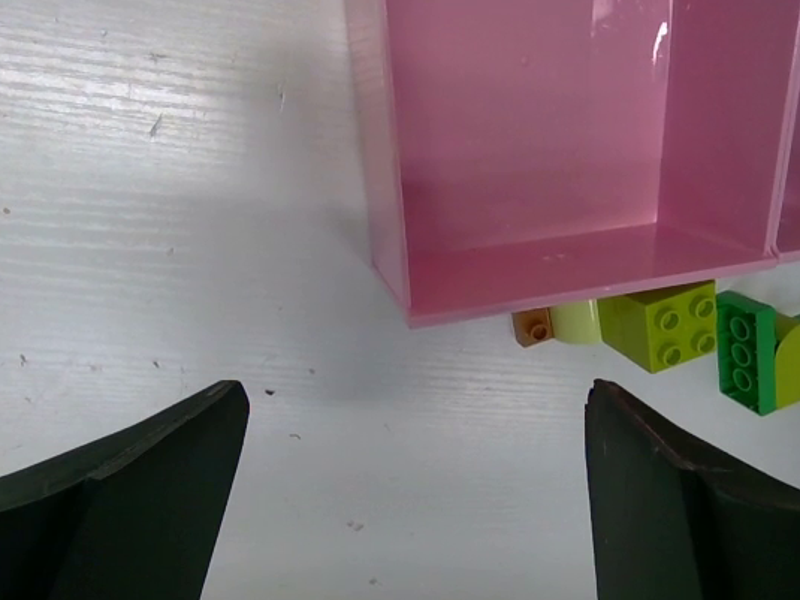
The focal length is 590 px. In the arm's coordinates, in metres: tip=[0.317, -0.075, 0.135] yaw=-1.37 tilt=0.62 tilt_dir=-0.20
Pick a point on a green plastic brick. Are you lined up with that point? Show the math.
Green plastic brick: pixel (748, 322)
Going straight down, the gripper lands at: (331, 286)
Error right in the picture ≈ 0.213 m
Error up in the picture ≈ -0.027 m
Picture right, in the arm's axes = (cos(yaw), sin(yaw)) = (cos(-1.37), sin(-1.37)) = (0.199, -0.980)
Picture up, in the arm's axes = (-sin(yaw), cos(yaw)) = (0.980, 0.199)
Move = error right * picture right + error up * picture up = 0.213 * (0.199, -0.980) + (-0.027) * (0.980, 0.199) = (0.016, -0.214) m
Goal = tip + move = (0.317, -0.075) + (0.016, -0.214) = (0.333, -0.289) m
Length of the move = sqrt(0.016^2 + (-0.214)^2) = 0.215 m
Lined up (within 0.02 m)? 0.215 >= 0.02, so no
